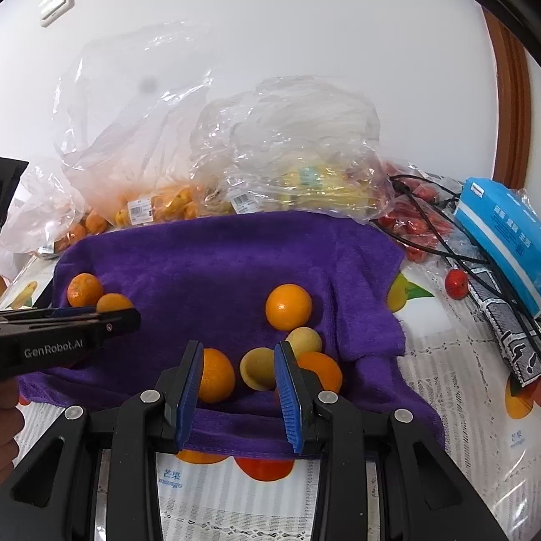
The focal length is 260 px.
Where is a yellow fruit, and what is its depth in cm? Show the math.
Position in the image: (258, 368)
Opposite edges: (255, 348), (258, 391)
Span in the image = sqrt((258 - 255)**2 + (391 - 348)**2) = 43 px
Physical span ~ 2.7 cm
Depth = focal length * physical span / span in the image = 260 * 2.7 / 43 = 16.3 cm
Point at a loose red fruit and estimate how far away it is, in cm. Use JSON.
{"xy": [457, 283], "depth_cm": 16.8}
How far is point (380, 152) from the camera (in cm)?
33.7
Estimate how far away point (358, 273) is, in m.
0.174
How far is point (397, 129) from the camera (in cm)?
30.2
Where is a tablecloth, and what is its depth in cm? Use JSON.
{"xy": [442, 375], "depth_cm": 13.2}
